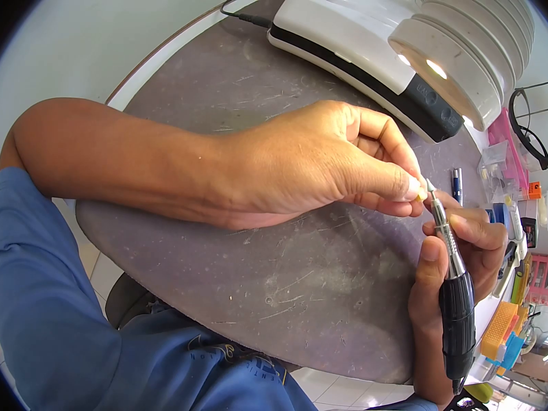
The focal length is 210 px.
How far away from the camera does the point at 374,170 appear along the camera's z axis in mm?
90

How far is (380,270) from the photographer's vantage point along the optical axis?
0.17 metres

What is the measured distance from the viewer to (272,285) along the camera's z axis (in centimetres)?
15.3

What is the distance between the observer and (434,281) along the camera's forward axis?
0.09 m

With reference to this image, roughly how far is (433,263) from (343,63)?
161 millimetres

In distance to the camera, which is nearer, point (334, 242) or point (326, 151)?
point (326, 151)

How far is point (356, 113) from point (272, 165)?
7.4 centimetres

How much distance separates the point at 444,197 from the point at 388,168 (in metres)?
0.07

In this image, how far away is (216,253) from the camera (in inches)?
5.79

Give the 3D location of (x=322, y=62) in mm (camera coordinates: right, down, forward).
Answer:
(39, -122, 146)

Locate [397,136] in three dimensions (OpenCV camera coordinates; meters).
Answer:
(0.078, -0.045, 0.113)

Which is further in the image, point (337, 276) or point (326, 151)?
point (337, 276)

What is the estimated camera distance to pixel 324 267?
161 millimetres

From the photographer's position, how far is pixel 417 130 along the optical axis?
6.27 inches

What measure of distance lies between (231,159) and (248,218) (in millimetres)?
37

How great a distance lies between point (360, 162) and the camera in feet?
0.28

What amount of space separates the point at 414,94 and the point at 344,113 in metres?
0.09

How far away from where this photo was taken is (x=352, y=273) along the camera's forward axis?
0.545 ft

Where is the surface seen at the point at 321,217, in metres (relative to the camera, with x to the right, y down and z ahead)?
(0.037, 0.010, 0.162)

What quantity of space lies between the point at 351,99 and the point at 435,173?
13.2cm
